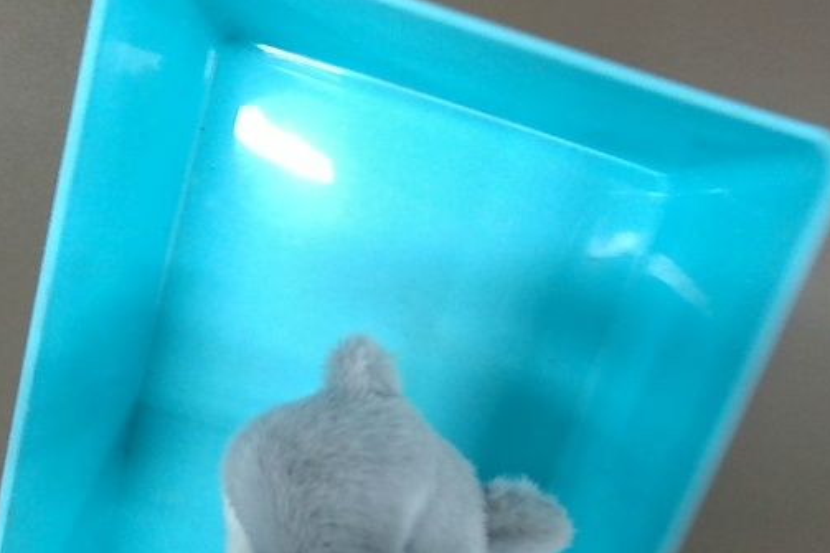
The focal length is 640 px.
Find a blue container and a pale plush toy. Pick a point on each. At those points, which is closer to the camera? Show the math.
Blue container: at (314, 154), depth ≈ 30.0 cm
Pale plush toy: at (347, 492), depth ≈ 15.0 cm
Depths: 15.0 < 30.0
Closer: pale plush toy
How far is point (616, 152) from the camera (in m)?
0.289
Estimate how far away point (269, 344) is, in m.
0.321
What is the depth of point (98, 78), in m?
0.204
